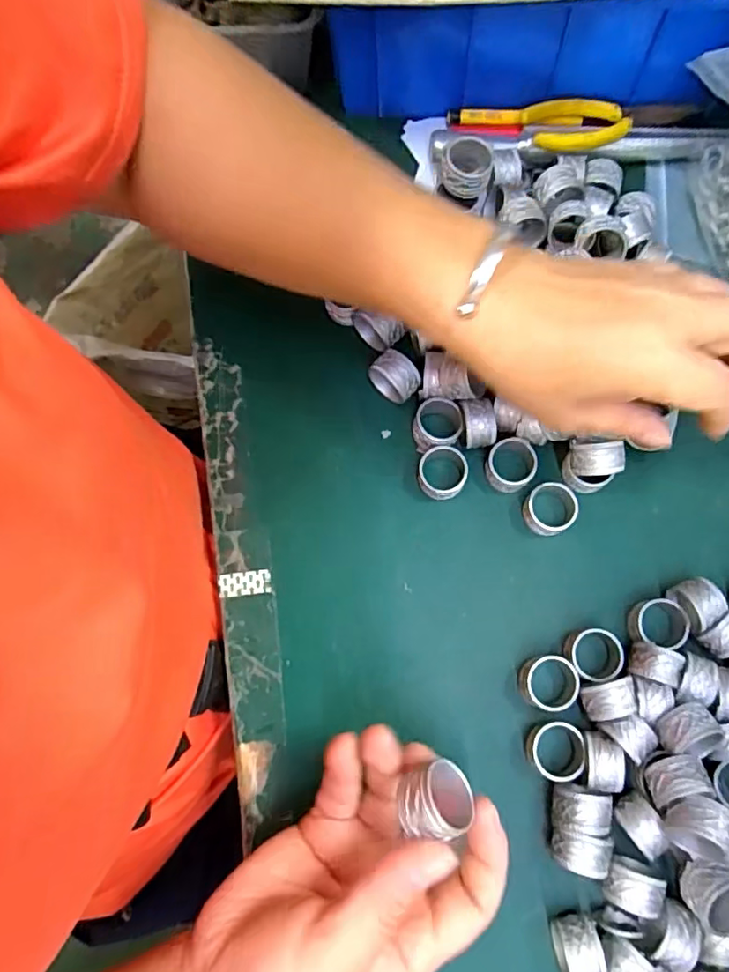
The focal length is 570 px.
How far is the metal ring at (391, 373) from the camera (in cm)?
32.8
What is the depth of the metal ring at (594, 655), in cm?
30.0
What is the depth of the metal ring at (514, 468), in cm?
32.4
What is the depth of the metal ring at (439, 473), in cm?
32.2
